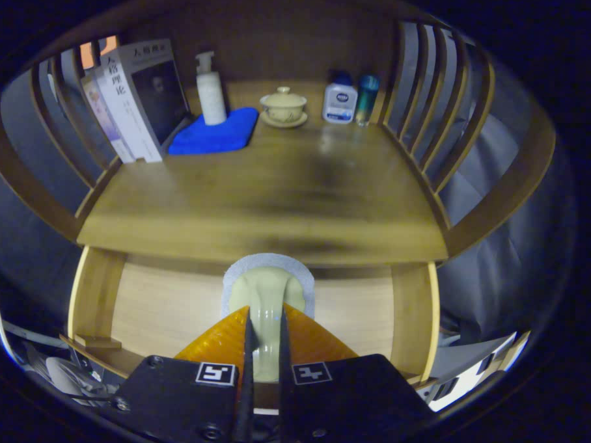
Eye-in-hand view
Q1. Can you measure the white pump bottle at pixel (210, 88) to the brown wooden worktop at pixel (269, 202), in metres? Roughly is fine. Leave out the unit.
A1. 0.28

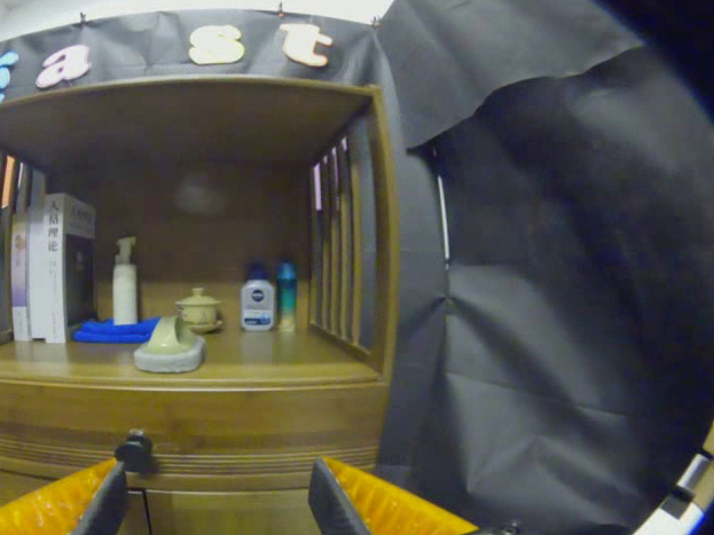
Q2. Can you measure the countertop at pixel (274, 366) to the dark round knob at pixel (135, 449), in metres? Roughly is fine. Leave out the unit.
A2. 0.20

